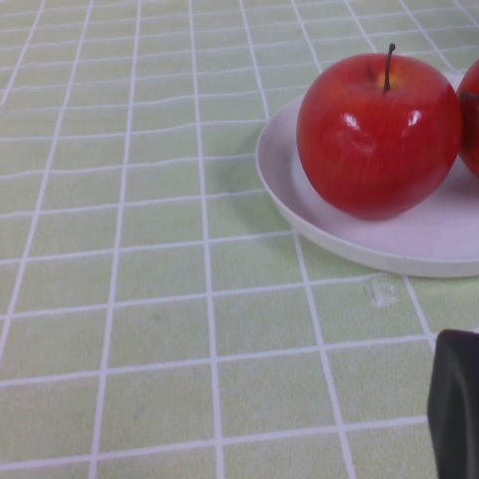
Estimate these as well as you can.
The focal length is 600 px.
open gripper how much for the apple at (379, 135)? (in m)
0.079 m.
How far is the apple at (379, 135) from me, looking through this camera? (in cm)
27.6 cm.
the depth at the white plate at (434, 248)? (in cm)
30.3 cm.
